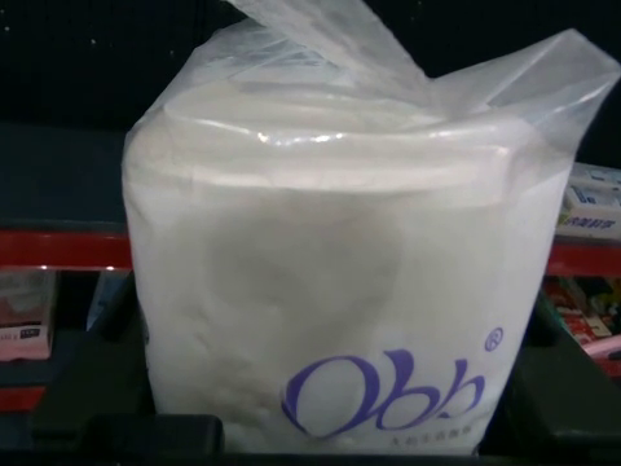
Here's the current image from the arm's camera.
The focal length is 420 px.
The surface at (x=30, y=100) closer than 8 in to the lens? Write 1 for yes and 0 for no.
0
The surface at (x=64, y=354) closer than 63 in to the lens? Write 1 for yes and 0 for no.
1
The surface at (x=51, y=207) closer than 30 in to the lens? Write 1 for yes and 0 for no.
1
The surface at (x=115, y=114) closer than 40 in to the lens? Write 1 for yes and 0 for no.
1
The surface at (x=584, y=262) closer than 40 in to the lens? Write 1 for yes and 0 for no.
1
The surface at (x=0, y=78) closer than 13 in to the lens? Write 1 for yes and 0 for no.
0
